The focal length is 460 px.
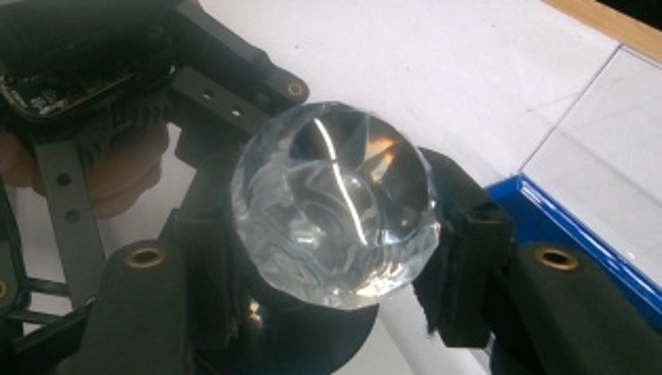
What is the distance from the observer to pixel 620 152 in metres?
0.323

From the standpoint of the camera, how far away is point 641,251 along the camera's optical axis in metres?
0.265

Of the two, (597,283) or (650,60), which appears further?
(650,60)

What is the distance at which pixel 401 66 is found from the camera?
37.6cm

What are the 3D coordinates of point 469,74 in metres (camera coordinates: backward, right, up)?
(-0.375, 0.109, 0.090)

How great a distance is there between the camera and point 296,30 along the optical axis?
40.6cm

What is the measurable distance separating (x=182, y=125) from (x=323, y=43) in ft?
0.883

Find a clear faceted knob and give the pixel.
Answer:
(336, 203)

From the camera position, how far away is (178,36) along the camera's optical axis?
0.451ft

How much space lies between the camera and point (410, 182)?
85 millimetres

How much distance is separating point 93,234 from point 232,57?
0.067 m

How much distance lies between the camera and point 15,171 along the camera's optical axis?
139 mm

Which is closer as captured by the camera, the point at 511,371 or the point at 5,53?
the point at 511,371

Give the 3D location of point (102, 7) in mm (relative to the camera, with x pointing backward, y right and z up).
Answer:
(-105, -56, 44)

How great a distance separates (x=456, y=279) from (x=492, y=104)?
11.68 inches

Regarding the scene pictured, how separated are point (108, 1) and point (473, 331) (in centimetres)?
10.7

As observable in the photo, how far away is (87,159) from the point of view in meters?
0.129

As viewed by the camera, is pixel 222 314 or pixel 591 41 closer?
pixel 222 314
